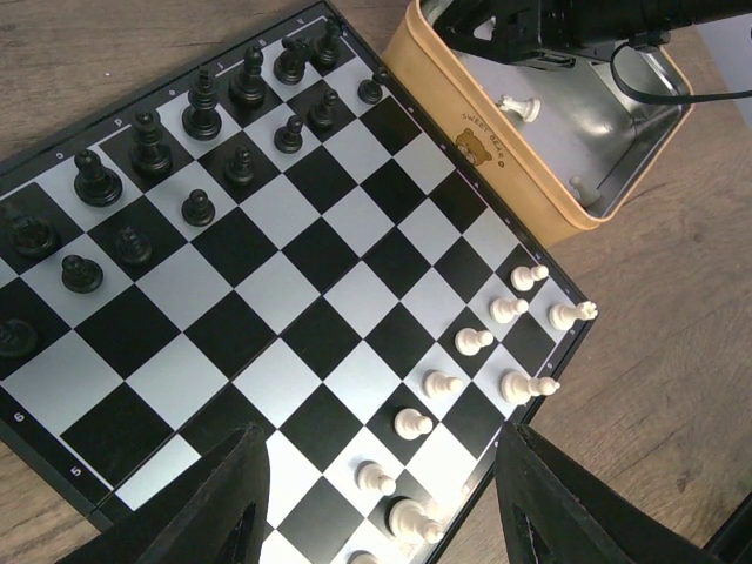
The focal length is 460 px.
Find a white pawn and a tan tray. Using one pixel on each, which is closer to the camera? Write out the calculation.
White pawn: pixel (525, 276), depth ~ 29.2 cm
Tan tray: pixel (593, 134), depth ~ 38.0 cm
Compare the depths: 29.2 < 38.0
Closer: white pawn
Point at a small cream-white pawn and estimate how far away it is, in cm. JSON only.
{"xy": [411, 525], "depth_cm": 22.2}
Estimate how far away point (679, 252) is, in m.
0.394
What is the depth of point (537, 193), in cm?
29.2
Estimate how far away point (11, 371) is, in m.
0.188
